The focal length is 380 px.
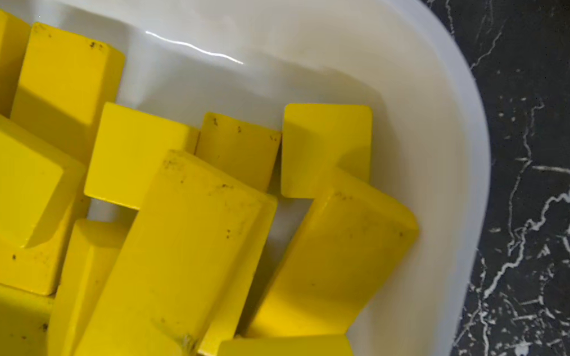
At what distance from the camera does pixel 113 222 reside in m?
0.143

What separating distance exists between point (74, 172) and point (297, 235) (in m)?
0.080

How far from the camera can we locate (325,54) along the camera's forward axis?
13.2 centimetres

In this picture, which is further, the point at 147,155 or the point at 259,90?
the point at 259,90

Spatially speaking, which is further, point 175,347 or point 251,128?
point 251,128

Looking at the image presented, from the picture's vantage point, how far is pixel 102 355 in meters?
0.106

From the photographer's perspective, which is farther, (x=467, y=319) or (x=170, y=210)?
(x=467, y=319)

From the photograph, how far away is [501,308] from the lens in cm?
16.5

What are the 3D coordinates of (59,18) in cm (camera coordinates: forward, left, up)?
(15.0, 8.8, 5.9)

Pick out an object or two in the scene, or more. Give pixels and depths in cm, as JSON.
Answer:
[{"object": "yellow building blocks", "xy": [176, 255], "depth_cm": 10.5}, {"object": "white plastic tub", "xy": [438, 114], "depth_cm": 10.2}]

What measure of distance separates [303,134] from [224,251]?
0.045m

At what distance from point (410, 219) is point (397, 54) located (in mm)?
45

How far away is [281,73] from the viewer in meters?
0.151

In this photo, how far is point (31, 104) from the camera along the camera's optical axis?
14.0cm

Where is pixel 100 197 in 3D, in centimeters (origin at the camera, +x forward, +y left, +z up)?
(12.8, 6.1, -0.6)

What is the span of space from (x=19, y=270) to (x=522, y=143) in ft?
0.679

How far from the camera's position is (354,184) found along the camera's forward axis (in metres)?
0.115

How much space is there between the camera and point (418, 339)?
0.103 meters
